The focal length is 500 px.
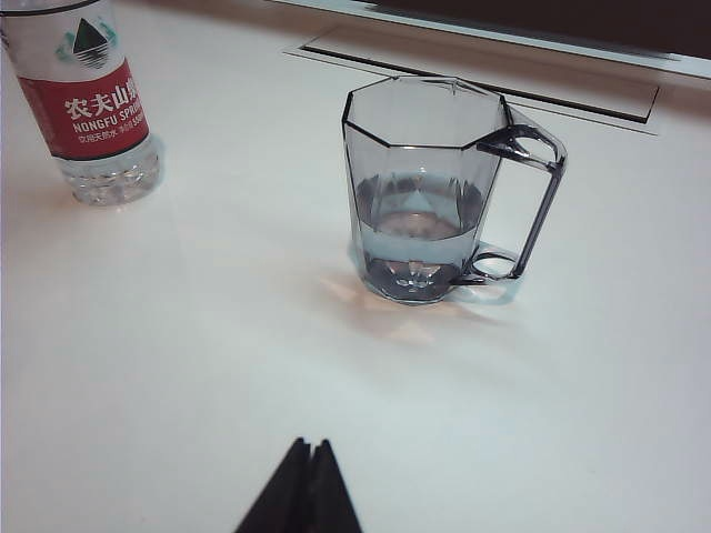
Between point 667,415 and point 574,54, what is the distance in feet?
1.501

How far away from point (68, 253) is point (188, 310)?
0.099m

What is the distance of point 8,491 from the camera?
0.207 m

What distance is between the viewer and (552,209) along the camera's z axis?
352 millimetres

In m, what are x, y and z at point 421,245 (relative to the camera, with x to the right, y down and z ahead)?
(0.030, -0.010, 0.255)

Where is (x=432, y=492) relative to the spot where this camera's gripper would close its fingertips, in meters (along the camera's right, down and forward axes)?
(0.038, 0.056, 0.111)

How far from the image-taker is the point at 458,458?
8.57 inches

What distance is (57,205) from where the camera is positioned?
0.355 metres

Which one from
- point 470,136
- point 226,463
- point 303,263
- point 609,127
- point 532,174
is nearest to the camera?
point 226,463

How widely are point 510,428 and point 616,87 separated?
412mm

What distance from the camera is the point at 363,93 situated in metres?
0.255

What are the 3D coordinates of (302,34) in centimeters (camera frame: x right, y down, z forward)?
(-7.2, -28.2, 62.1)

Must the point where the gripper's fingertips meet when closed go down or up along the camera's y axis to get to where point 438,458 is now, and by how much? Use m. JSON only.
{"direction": "down", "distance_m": 0.046}

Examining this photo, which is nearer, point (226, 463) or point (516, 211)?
point (226, 463)

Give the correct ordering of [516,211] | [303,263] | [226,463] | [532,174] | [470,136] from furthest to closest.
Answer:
[532,174] > [516,211] > [303,263] > [470,136] > [226,463]

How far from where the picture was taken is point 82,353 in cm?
26.0

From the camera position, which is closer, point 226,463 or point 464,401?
point 226,463

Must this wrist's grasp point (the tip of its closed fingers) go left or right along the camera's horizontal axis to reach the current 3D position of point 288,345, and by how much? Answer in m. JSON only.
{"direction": "left", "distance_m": 0.029}

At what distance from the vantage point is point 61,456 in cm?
21.9

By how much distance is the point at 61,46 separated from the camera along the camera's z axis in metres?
0.285

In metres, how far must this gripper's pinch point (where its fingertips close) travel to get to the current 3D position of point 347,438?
0.135

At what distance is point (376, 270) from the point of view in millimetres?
278

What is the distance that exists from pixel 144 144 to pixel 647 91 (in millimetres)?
458

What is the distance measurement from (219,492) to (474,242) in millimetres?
169

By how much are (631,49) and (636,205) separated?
0.276 m

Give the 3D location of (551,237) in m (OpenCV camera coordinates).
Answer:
(0.123, -0.018, 0.329)

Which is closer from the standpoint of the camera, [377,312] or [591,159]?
[377,312]
